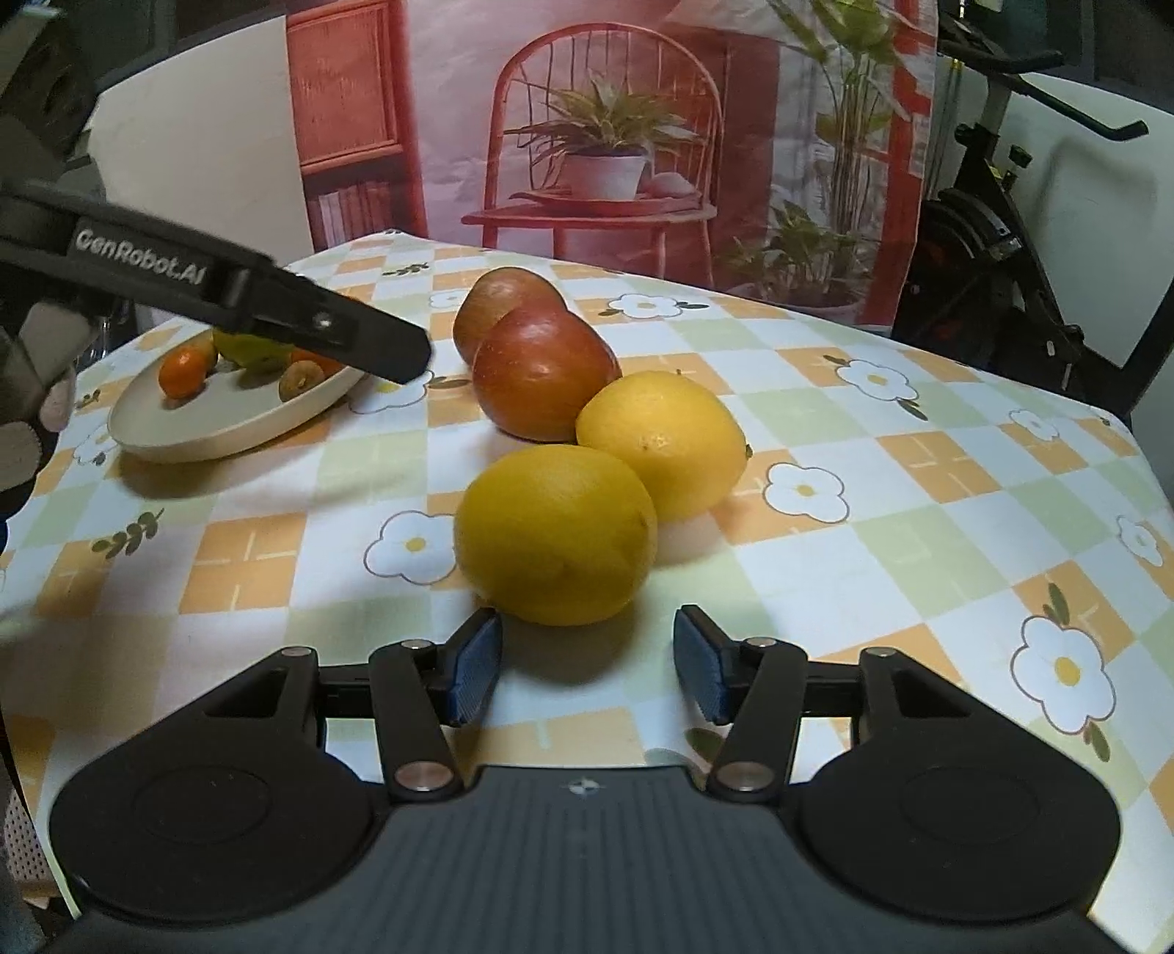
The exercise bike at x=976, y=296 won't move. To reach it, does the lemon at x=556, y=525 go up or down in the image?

up

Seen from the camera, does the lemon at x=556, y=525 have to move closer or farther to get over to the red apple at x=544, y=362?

farther

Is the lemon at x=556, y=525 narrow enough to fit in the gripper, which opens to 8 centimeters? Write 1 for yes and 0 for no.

1

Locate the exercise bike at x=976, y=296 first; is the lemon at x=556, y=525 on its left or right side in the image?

left

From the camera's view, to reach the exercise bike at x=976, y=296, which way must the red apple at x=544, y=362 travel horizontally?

right

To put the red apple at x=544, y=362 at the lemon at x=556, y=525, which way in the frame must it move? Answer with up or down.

down

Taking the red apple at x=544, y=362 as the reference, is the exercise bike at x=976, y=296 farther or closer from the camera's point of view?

farther

